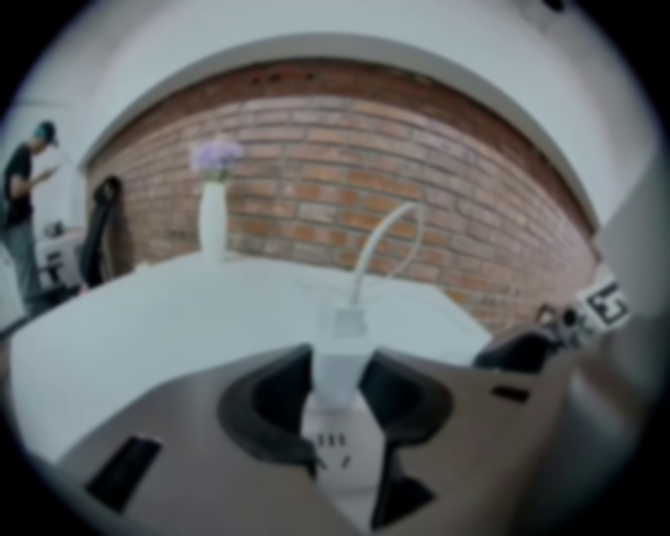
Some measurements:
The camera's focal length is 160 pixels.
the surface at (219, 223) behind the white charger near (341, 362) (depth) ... 28cm.
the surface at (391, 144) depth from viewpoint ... 38cm.
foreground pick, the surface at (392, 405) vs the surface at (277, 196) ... The surface at (392, 405).
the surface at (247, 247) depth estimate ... 49cm.
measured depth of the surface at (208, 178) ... 30cm.
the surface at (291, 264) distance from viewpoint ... 47cm.
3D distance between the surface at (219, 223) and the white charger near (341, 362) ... 44cm.
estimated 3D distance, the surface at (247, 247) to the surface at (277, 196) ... 20cm.
